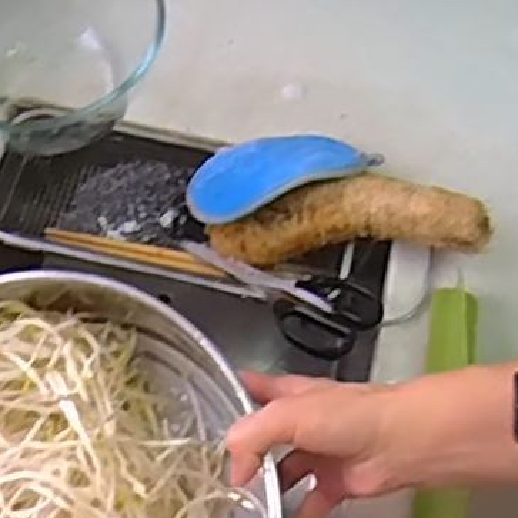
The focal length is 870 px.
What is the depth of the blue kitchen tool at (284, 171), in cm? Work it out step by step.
Opposite edges: (190, 212), (358, 148)
True size across the view ≈ 14.9 cm
Size in the image = √((358 - 190)² + (212 - 148)²) = 180 px
Distance = focal length × true size / size in the image = 870 × 14.9 / 180 = 72.0 cm
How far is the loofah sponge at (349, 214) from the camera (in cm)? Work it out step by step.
Opposite edges: (205, 230), (484, 207)
True size across the view ≈ 22.3 cm
Size in the image = √((484 - 205)² + (230 - 207)²) = 280 px
Distance = focal length × true size / size in the image = 870 × 22.3 / 280 = 69.3 cm
